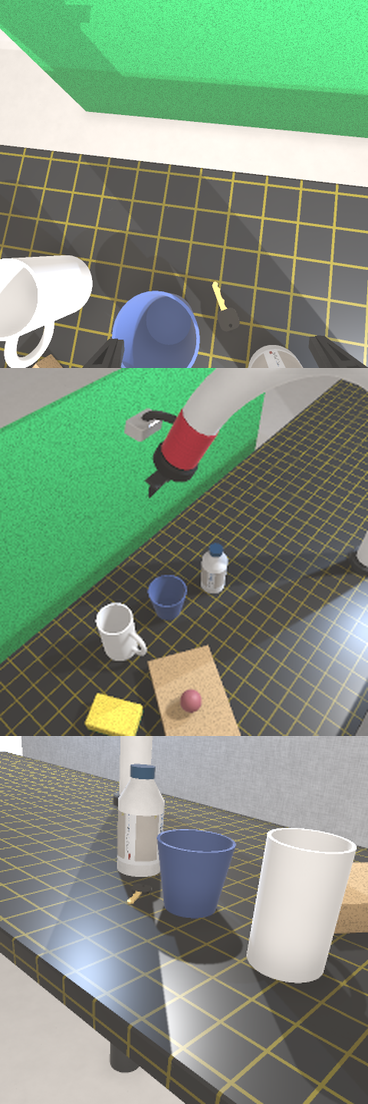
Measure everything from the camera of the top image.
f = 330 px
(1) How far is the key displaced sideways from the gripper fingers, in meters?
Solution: 0.039 metres right.
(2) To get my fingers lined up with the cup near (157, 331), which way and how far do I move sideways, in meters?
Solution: 0.037 metres left.
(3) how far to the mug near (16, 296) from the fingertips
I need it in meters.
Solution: Approx. 0.328 metres.
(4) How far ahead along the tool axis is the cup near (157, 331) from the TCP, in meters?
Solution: Approx. 0.238 metres.
